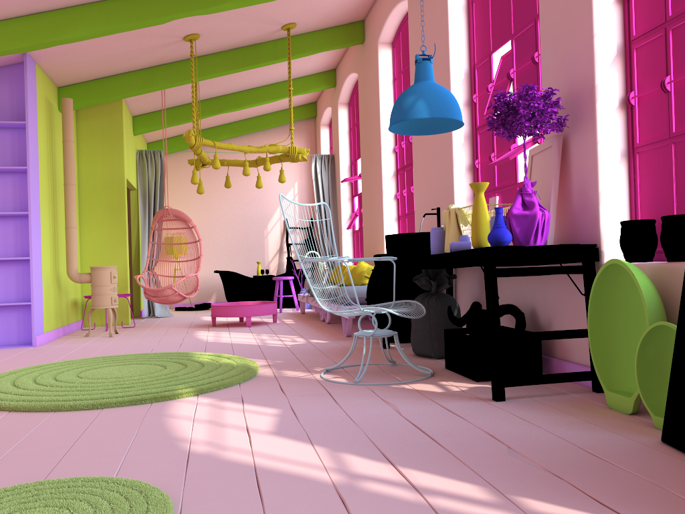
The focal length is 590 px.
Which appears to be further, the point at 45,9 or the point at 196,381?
the point at 45,9

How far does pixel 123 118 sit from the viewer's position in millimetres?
8458

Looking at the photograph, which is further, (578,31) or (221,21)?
(221,21)

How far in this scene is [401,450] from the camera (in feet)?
7.73

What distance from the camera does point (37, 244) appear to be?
20.8 ft

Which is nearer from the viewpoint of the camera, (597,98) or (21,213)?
(597,98)

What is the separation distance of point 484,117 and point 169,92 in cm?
556

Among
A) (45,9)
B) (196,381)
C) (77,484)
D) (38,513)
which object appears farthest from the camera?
(45,9)

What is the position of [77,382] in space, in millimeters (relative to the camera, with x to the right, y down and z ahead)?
(-1686, 756, 3780)

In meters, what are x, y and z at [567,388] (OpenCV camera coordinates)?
(1.28, 0.71, 3.37)

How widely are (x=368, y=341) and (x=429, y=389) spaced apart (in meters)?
2.28

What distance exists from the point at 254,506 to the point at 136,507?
353 mm

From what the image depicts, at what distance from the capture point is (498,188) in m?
4.92

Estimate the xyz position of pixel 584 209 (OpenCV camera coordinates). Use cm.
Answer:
(140, -31, 343)

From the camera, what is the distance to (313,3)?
7.12 metres

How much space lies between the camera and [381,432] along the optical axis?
2623mm

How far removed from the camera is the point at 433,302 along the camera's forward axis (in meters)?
4.62

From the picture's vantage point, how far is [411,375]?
393 cm

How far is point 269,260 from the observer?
12105 mm

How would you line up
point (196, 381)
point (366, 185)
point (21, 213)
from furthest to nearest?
point (366, 185), point (21, 213), point (196, 381)

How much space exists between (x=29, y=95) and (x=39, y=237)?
4.90ft

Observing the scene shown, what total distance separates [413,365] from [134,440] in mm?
1888

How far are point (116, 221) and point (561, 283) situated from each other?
661 cm
